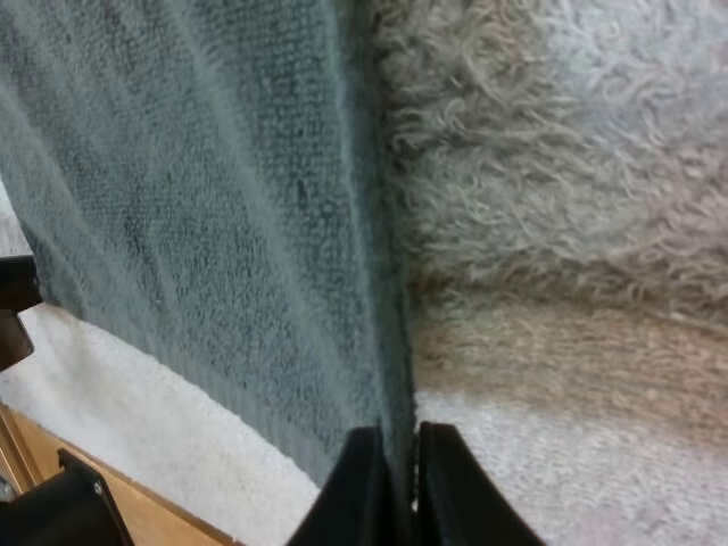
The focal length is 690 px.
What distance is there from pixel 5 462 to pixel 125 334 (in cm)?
37.9

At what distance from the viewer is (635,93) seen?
0.332 feet

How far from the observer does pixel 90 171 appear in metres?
0.204

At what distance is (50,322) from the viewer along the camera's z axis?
0.357m

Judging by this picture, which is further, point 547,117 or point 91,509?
point 91,509

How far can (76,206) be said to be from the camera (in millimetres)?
224

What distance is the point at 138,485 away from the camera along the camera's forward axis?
0.367 m

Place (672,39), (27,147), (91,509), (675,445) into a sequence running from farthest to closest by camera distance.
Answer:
(91,509)
(27,147)
(675,445)
(672,39)

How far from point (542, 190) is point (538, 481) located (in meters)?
0.070

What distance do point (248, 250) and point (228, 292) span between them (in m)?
0.019

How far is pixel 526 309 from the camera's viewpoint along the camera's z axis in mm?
135

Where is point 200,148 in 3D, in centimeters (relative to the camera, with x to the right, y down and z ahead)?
(-3.9, -3.1, 15.7)

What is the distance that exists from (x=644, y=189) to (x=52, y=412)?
41.1 cm

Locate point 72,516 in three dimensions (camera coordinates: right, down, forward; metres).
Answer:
(-0.176, 0.137, 0.410)

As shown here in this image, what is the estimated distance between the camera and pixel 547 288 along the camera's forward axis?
0.421ft

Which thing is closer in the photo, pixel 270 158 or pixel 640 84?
pixel 640 84

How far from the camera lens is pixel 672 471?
0.127m

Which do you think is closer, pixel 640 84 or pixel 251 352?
pixel 640 84

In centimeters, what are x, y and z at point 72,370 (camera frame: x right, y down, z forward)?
(-15.7, 4.5, 36.4)

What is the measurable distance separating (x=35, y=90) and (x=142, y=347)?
8.9 centimetres

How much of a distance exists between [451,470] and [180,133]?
0.113 metres

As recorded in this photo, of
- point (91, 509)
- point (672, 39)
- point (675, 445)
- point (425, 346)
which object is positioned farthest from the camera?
point (91, 509)

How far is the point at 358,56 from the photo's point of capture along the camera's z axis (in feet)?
0.382
